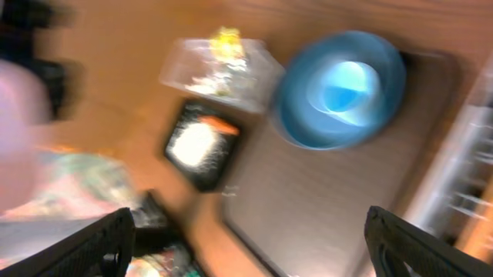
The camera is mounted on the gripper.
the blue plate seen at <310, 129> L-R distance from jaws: Right: 12 cm
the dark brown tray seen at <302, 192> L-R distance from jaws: Right: 10 cm
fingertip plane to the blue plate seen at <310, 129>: 34 cm
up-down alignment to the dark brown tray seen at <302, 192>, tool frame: Down: 19 cm
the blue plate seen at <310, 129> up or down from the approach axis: Down
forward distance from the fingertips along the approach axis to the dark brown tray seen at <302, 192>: 27 cm
